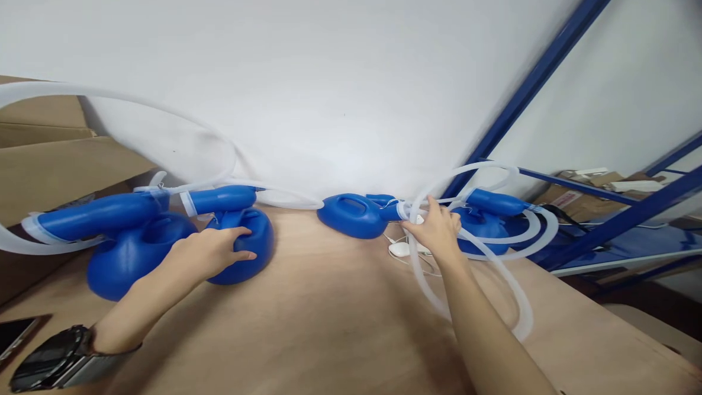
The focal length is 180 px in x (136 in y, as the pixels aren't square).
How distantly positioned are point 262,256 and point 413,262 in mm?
306

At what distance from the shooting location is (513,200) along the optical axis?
49.9cm

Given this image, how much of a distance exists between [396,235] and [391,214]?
9.6 cm

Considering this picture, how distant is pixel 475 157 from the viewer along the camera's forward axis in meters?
0.685

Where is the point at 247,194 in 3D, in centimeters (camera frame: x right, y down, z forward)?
(-21.4, -0.8, 35.2)

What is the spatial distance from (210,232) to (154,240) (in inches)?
5.64

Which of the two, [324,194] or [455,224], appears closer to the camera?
[455,224]

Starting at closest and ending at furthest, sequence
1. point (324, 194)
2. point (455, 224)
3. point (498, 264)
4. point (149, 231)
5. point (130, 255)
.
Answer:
point (130, 255)
point (149, 231)
point (455, 224)
point (498, 264)
point (324, 194)

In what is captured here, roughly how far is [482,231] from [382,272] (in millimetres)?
311

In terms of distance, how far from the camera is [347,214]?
49.4 cm

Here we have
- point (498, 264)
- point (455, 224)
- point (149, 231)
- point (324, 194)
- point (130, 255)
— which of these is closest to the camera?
point (130, 255)

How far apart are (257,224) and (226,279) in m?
0.139

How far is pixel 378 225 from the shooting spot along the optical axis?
495mm

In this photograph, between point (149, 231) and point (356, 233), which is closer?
point (149, 231)

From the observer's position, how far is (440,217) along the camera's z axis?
1.241 ft

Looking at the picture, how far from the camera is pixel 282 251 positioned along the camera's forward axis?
409mm

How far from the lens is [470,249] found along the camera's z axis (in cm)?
47.7

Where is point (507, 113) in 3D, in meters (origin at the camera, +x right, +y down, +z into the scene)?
(0.444, -0.319, 0.595)

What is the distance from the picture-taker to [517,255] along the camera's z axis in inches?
19.13

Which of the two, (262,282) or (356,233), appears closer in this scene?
(262,282)

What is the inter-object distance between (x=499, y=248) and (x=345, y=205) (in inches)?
15.04

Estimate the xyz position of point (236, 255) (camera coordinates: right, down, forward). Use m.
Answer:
(-0.179, 0.119, 0.264)

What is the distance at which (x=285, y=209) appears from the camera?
1.876ft
